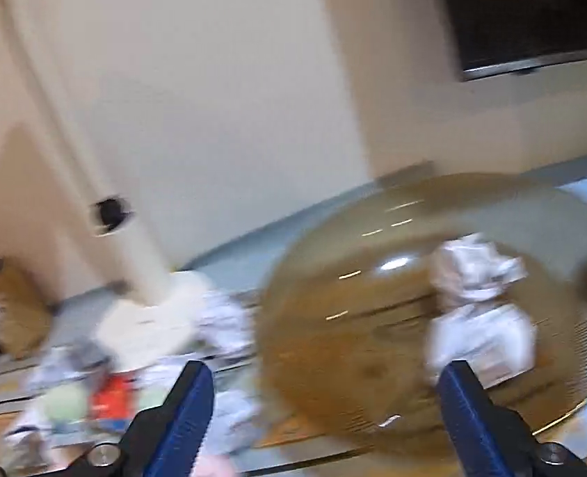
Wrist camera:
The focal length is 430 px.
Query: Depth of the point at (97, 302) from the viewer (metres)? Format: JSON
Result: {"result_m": 0.557}
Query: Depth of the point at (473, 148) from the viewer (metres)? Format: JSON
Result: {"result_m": 0.470}
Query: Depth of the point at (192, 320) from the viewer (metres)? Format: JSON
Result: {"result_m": 0.426}
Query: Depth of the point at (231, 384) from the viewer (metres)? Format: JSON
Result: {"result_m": 0.356}
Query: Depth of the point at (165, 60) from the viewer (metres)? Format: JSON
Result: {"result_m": 0.418}
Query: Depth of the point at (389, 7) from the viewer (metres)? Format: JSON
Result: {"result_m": 0.390}
